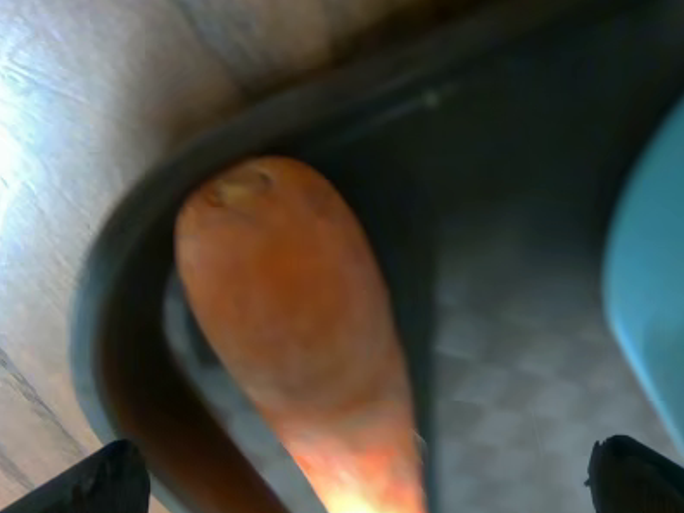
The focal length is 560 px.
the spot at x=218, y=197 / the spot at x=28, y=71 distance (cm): 3.5
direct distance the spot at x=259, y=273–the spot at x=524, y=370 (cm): 8.7
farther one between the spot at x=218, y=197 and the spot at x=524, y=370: spot at x=524, y=370
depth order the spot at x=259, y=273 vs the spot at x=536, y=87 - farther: spot at x=536, y=87
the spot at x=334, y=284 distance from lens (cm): 8.1
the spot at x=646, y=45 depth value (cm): 10.1
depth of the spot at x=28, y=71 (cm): 8.4
